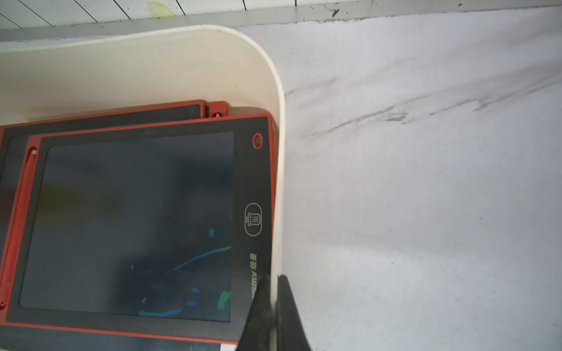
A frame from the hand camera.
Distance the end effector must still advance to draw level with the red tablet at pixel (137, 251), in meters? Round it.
0.04 m.
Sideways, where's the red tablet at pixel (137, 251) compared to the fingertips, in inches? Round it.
4 in to the left.
